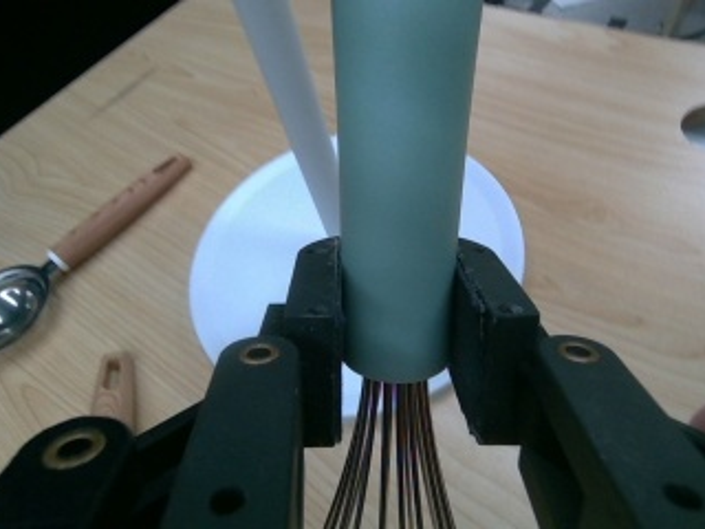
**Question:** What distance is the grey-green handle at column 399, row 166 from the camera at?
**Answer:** 7.9 cm

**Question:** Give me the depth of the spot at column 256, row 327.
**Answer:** 28.2 cm

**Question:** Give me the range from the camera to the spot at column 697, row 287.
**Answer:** 25.2 cm

